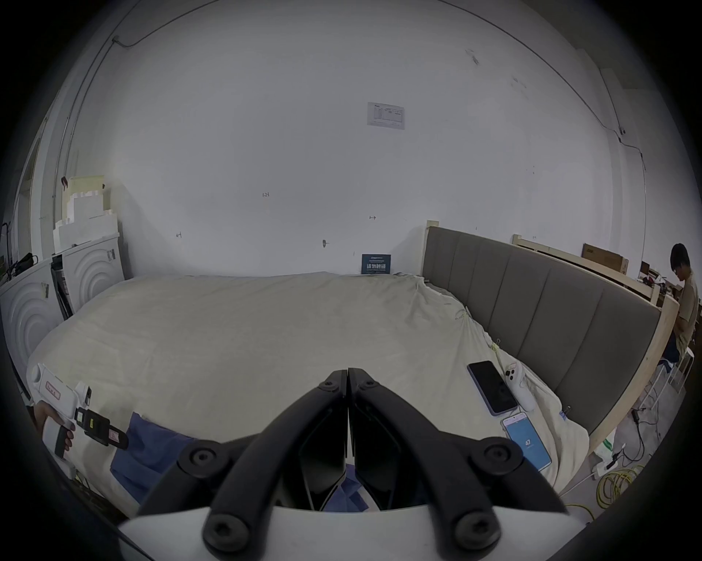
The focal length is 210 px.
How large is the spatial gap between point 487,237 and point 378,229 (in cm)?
82.6

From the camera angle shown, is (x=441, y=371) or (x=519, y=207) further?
(x=519, y=207)

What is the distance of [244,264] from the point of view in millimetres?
1155

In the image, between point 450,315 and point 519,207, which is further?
point 519,207

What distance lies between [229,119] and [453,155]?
1400 millimetres

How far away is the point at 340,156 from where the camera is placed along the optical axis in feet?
3.35

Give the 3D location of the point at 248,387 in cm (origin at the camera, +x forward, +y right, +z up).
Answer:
(38.7, -23.0, -23.8)

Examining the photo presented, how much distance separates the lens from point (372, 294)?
35.44 inches

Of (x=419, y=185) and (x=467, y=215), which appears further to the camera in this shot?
(x=467, y=215)

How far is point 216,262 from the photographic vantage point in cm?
112.7

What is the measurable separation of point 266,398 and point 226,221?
1077 mm

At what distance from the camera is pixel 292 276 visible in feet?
3.70

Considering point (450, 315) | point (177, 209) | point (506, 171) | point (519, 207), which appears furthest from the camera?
point (519, 207)

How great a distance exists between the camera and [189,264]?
1.10 meters

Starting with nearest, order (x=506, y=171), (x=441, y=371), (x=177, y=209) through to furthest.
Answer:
(x=441, y=371), (x=177, y=209), (x=506, y=171)

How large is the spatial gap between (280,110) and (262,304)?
1.08 m

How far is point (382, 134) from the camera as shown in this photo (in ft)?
3.27

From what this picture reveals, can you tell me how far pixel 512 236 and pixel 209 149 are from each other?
7.197 ft

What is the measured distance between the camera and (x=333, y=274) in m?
1.19

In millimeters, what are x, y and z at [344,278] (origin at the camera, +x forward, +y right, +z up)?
(1111, -39, 14)

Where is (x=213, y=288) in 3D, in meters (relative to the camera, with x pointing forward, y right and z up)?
(0.884, -0.685, -0.038)

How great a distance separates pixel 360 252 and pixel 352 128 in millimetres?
738

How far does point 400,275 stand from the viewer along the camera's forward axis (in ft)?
3.91
